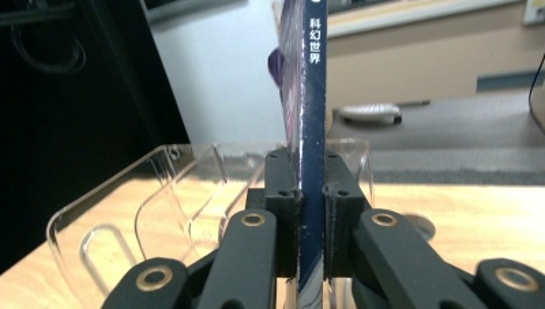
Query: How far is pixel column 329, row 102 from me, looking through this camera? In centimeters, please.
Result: Approximately 148.2cm
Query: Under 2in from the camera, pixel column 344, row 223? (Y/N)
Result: N
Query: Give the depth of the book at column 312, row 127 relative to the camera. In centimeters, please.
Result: Approximately 8.7cm
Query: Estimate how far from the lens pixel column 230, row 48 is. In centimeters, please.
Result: Approximately 154.6cm
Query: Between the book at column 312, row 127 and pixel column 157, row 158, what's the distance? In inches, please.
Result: Approximately 11.4in
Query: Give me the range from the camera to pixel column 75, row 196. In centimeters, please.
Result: Approximately 142.2cm
